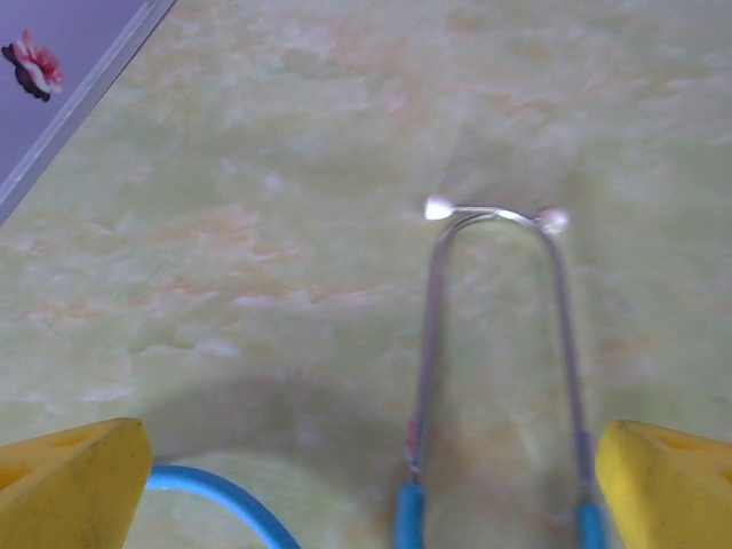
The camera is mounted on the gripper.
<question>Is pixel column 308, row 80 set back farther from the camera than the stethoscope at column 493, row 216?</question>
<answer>Yep.</answer>
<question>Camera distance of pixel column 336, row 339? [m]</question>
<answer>Its depth is about 0.194 m.</answer>
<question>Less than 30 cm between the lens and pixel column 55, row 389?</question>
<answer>Yep.</answer>
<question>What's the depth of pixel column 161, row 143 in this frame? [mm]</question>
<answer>Roughly 258 mm.</answer>
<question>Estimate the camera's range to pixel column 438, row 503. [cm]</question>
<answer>It's 16.1 cm away.</answer>
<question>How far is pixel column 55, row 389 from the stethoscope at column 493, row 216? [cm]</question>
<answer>Somewhere around 21.1 cm.</answer>
